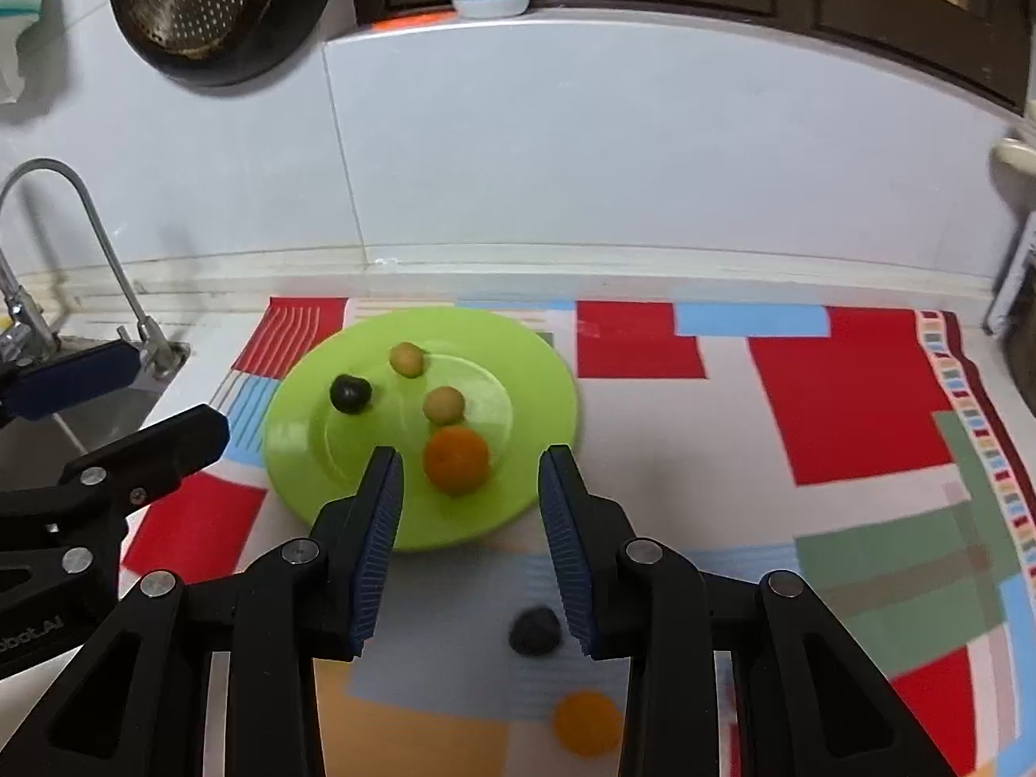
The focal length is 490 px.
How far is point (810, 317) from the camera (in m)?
0.362
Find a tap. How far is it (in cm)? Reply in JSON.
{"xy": [161, 357], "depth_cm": 42.3}
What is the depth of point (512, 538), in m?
0.263
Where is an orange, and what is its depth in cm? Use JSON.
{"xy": [456, 453], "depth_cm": 27.2}
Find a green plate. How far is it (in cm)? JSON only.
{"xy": [513, 382], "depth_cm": 34.8}
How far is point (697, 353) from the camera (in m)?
0.365
